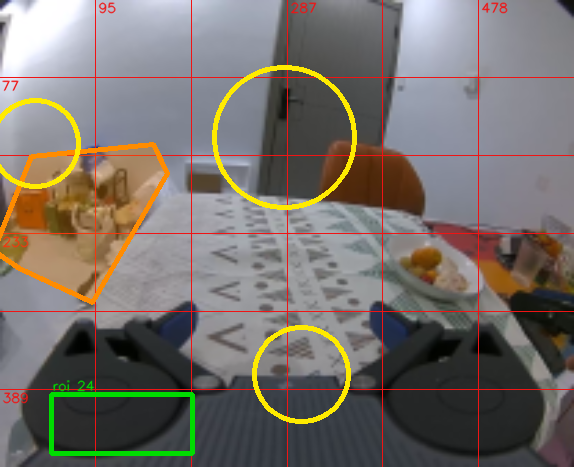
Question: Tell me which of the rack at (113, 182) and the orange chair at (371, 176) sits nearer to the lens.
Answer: The orange chair

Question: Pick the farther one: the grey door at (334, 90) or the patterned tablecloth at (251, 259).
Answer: The grey door

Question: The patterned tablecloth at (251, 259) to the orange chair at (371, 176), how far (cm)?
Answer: 77 centimeters

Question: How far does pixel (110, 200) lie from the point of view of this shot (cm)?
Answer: 162 centimeters

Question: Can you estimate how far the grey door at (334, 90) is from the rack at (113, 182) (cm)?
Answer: 168 centimeters

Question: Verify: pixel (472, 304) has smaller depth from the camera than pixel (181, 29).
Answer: Yes

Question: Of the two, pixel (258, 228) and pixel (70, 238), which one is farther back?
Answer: Pixel (70, 238)

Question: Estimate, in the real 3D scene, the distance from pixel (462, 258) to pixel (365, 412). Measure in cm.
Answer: 55 centimeters

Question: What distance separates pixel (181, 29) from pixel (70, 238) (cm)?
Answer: 177 centimeters

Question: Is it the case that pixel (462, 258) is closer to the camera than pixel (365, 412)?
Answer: No

